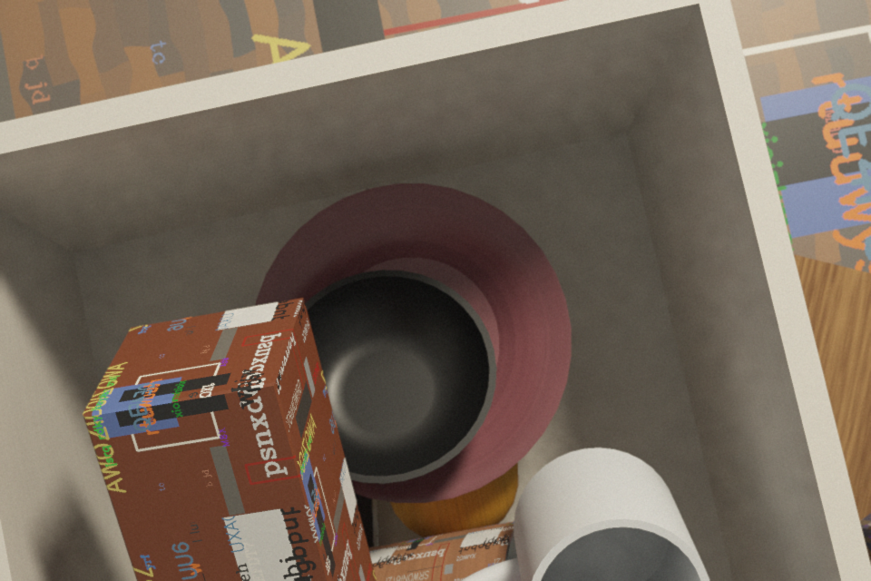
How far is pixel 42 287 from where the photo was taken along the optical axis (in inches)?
27.21

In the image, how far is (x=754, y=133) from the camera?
1.845 feet

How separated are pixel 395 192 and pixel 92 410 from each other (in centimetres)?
21.3

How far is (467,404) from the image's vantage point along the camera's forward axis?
2.223ft

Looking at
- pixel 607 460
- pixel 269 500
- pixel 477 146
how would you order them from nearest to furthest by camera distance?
1. pixel 269 500
2. pixel 607 460
3. pixel 477 146

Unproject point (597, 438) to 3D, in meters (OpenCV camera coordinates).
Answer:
(0.078, 0.072, 0.766)

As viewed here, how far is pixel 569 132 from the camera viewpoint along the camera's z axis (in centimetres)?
75.3

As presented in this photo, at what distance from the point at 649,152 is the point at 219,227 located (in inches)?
8.35

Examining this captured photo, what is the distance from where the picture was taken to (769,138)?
787 millimetres

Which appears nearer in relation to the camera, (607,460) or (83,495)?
(607,460)

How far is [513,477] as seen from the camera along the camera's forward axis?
71.5 cm

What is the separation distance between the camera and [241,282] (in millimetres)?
775

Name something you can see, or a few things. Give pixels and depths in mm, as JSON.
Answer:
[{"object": "bowl", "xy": [402, 371], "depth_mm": 695}]

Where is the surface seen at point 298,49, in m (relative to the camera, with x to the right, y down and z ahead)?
(-0.068, -0.120, 0.792)

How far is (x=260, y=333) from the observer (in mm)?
560

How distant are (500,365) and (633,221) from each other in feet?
0.401

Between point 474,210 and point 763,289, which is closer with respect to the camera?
point 763,289

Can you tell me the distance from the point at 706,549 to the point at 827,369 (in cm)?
10.6
